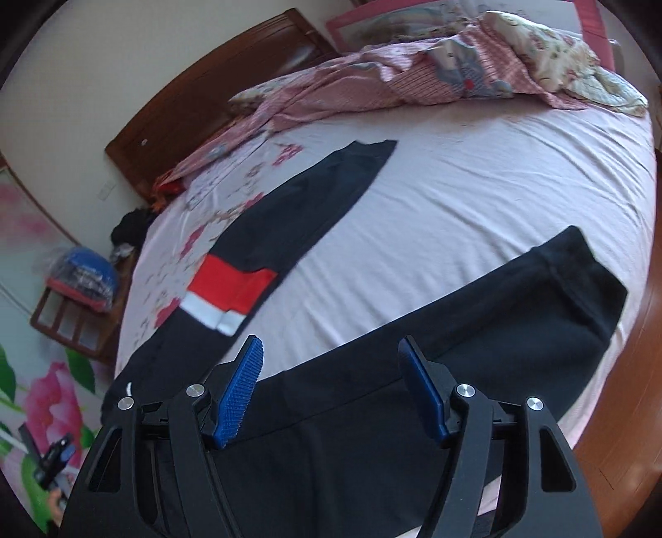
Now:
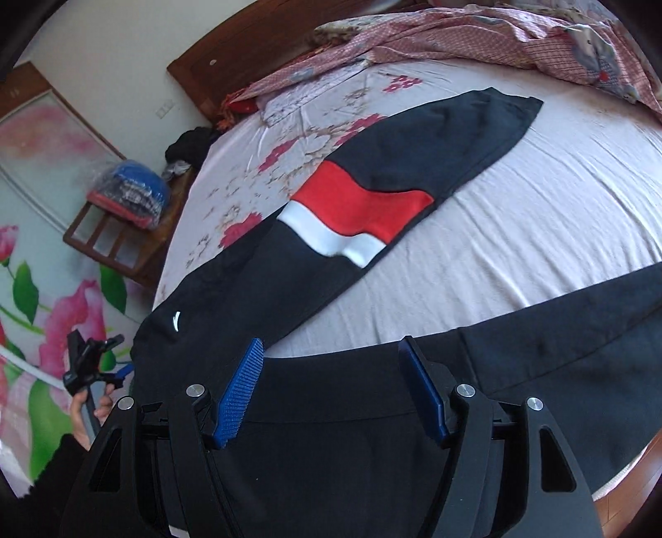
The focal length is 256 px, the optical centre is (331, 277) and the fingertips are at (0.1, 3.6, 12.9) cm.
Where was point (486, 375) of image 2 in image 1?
[301, 406]
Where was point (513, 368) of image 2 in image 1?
[324, 398]
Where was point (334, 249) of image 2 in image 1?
[215, 324]
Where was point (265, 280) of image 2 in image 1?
[175, 353]
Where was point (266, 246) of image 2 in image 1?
[173, 329]
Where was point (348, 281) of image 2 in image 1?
[224, 347]
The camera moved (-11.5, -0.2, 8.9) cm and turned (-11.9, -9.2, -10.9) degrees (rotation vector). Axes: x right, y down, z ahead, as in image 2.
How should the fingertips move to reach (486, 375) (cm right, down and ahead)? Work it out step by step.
Same point in image 1: (301, 406)
Lens distortion: too large to triangulate
Depth by eye ≈ 14.2 cm
Right of the camera ≈ 10.6 cm
Down from the camera ≈ 6.7 cm
Offset = (right, down, depth) - fingertips = (10.6, 6.7, 14.2) - (0.1, 3.6, 12.9) = (10.5, 3.1, 1.3) cm
Between the fingers? no
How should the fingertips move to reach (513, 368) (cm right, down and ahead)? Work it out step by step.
Same point in image 1: (324, 398)
Lens distortion: too large to triangulate
Depth by eye ≈ 13.5 cm
Right of the camera ≈ 12.5 cm
Down from the camera ≈ 6.3 cm
Offset = (right, down, depth) - fingertips = (12.5, 6.3, 13.5) - (0.1, 3.6, 12.9) = (12.4, 2.7, 0.6) cm
Between the fingers? no
